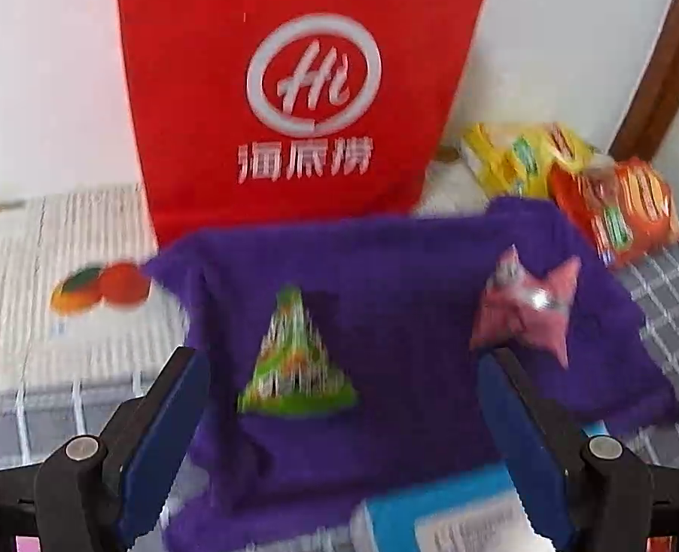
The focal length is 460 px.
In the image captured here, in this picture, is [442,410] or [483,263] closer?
[442,410]

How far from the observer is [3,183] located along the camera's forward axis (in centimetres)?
34.6

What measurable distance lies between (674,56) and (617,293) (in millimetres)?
446

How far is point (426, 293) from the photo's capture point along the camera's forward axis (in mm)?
361

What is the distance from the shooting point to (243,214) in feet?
1.10

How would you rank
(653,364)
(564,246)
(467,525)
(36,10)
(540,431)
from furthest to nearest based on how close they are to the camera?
(564,246) > (653,364) > (36,10) > (467,525) > (540,431)

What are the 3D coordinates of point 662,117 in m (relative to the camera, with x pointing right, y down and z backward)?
(0.510, -0.237, -0.565)

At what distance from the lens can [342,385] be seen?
0.29m

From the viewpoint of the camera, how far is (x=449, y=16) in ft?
0.83

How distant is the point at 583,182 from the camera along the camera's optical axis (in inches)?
15.74

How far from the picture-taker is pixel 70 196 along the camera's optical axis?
0.38 m

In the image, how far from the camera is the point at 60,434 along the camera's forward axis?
9.56 inches

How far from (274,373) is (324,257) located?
0.377 feet

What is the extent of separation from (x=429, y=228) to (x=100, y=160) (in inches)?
11.81

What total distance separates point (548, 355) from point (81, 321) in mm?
356

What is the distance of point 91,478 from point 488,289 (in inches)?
12.19

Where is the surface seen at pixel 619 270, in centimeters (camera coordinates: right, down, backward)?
(28.8, 0.0, -41.5)

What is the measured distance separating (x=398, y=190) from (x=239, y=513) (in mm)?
268

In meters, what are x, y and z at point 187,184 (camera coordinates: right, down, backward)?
(-0.104, -0.061, -0.300)

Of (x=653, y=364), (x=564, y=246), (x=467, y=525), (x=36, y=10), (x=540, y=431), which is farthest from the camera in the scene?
(x=564, y=246)

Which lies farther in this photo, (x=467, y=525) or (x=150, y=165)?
(x=150, y=165)

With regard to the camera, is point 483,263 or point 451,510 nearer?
point 451,510

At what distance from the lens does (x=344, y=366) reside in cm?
31.1
